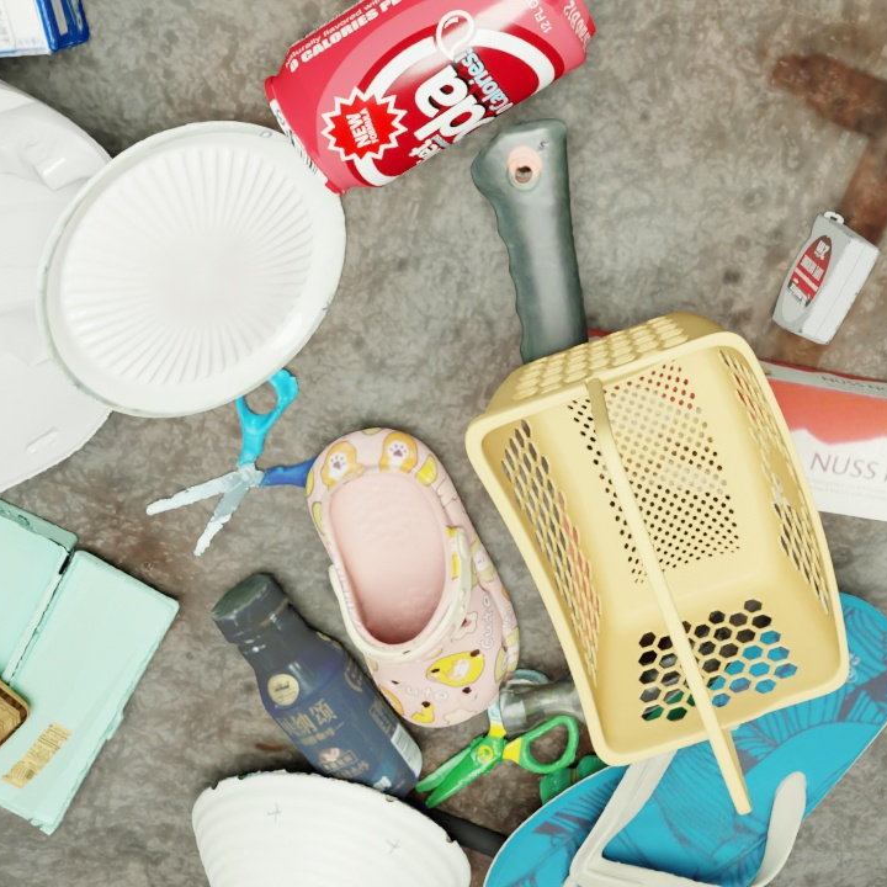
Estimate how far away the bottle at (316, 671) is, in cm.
66.5
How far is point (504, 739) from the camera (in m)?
0.698
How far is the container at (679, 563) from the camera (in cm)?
49.7
